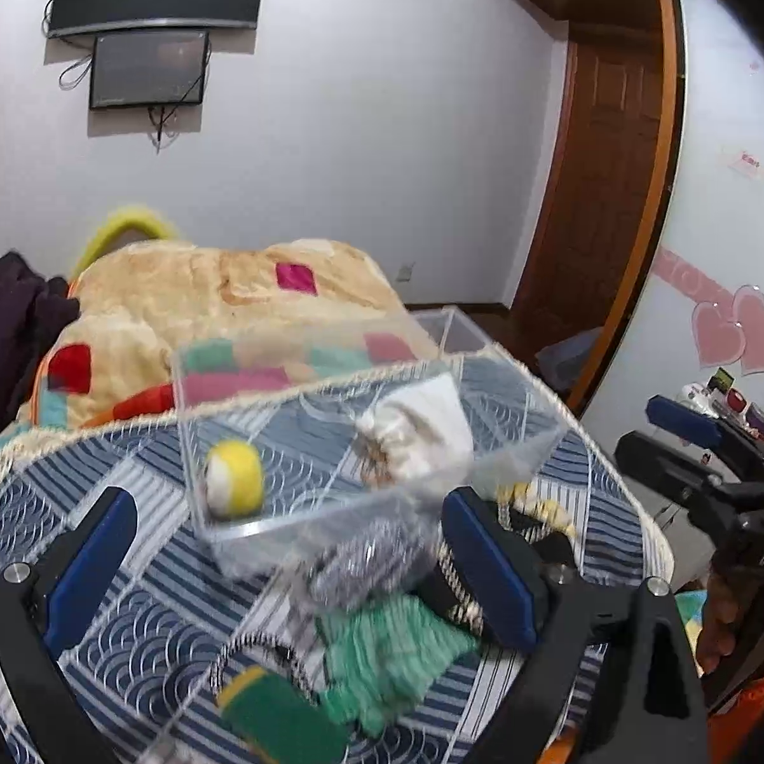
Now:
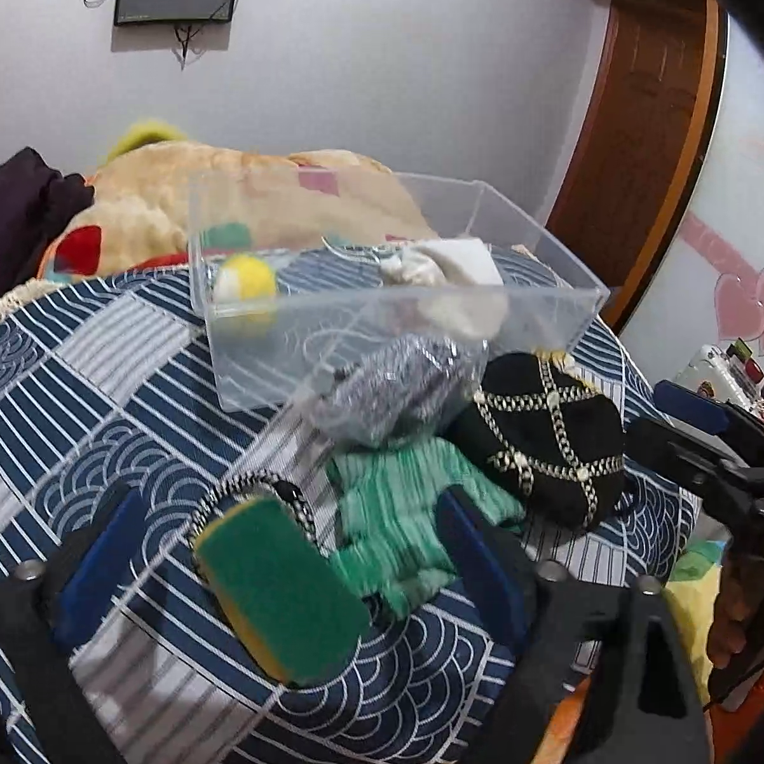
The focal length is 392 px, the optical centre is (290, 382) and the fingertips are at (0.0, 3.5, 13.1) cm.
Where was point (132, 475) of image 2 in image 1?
[158, 635]
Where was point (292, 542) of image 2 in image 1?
[289, 702]
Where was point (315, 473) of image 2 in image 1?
[306, 625]
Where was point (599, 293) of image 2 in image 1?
[560, 429]
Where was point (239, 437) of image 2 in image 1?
[241, 603]
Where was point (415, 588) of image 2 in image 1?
[385, 715]
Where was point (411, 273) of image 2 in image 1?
[383, 432]
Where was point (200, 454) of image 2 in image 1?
[210, 619]
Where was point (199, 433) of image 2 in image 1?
[208, 600]
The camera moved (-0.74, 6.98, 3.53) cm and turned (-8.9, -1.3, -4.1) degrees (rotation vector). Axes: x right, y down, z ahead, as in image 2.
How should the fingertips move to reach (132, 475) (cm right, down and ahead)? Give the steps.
Match in image 1: (158, 635)
Lens distortion: too large to triangulate
Depth: about 17.5 cm
Right of the camera: about -7.7 cm
Down from the camera: about 4.5 cm
Offset = (right, down, depth) - fingertips = (-7.7, 4.5, 17.5) - (0.0, 3.5, 13.1) = (-7.7, 1.0, 4.4) cm
Between the fingers? no
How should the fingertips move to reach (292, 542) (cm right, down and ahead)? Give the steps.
Match in image 1: (289, 702)
Lens distortion: too large to triangulate
Depth: about 12.1 cm
Right of the camera: about 0.1 cm
Down from the camera: about 5.3 cm
Offset = (right, down, depth) - fingertips = (0.1, 5.3, 12.1) - (0.0, 3.5, 13.1) = (0.1, 1.8, -1.0) cm
Between the fingers? maybe
